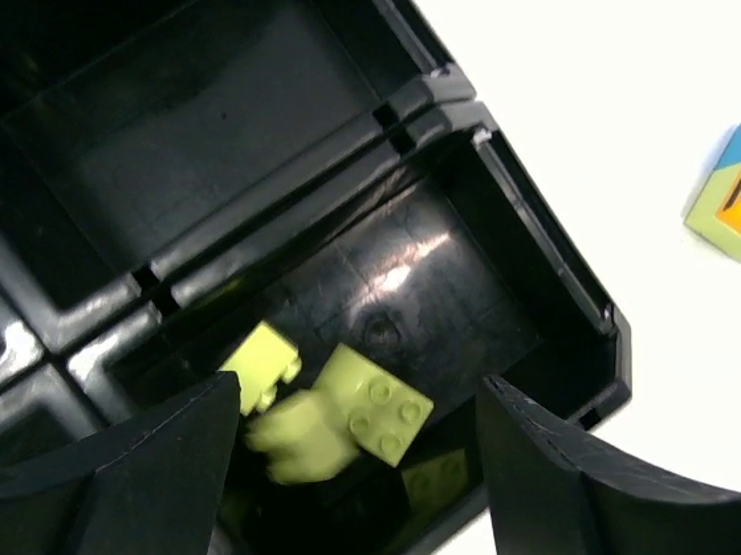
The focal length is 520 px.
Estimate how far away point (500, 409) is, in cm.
11.8
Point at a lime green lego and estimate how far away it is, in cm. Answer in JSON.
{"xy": [267, 360], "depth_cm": 20.1}
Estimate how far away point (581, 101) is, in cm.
25.1
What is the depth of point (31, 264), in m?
0.150
